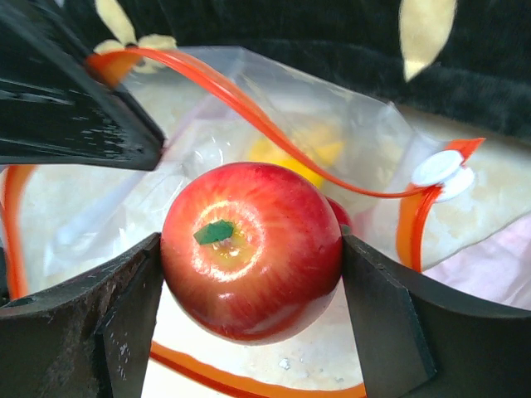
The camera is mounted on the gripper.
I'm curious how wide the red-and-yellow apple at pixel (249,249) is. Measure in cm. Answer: 6.9
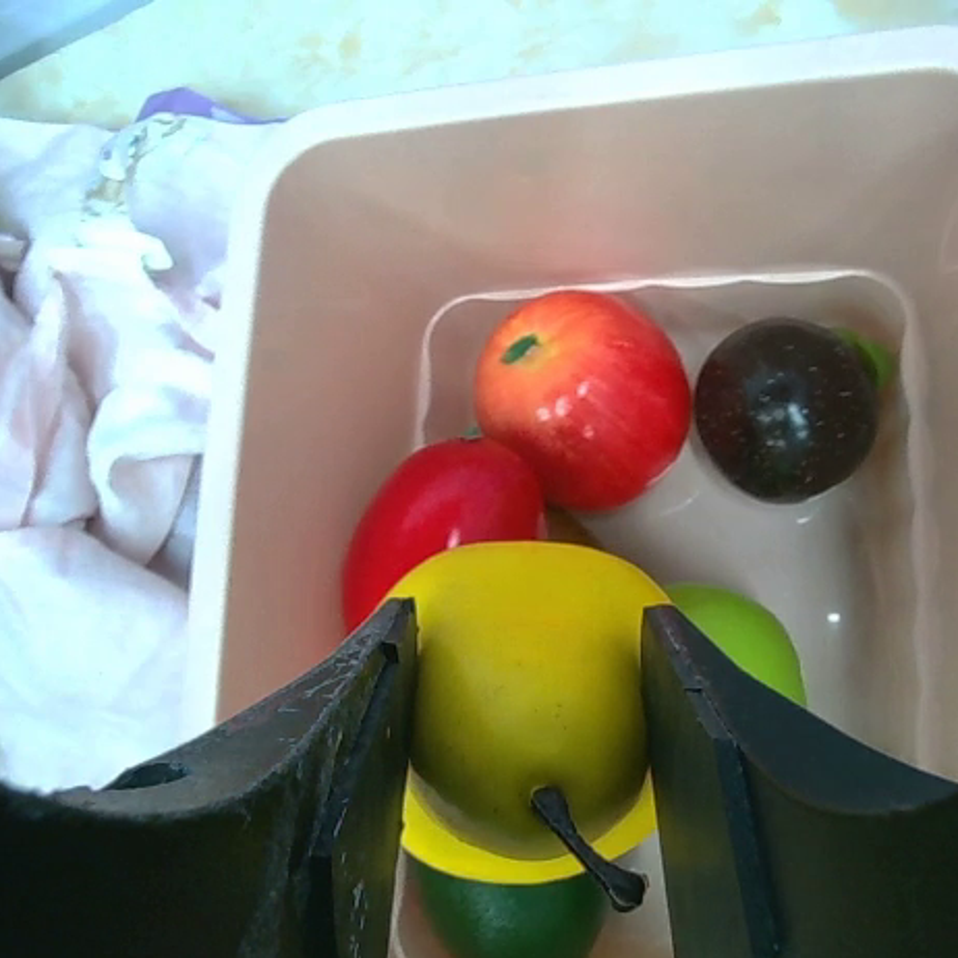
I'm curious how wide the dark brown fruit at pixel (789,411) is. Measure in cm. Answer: 6.1
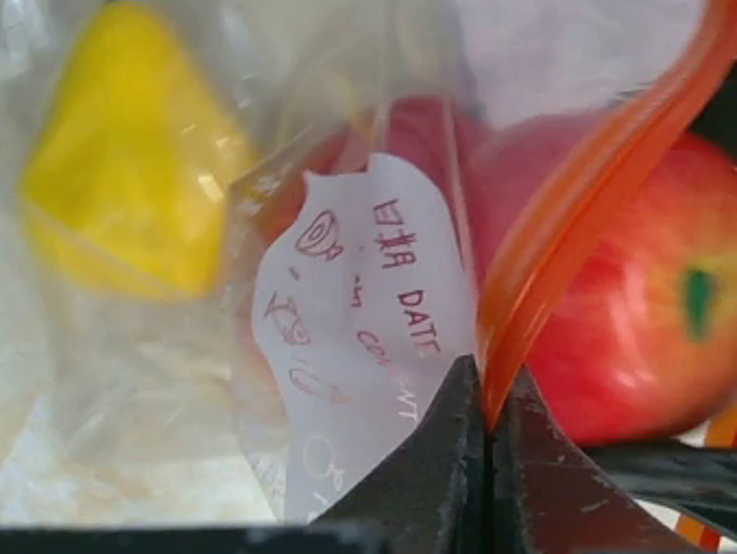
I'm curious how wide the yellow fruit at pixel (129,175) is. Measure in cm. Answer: 6.2
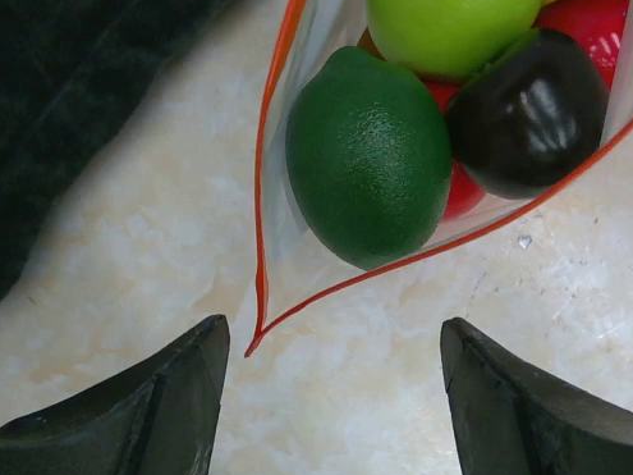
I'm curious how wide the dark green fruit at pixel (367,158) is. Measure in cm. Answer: 7.1
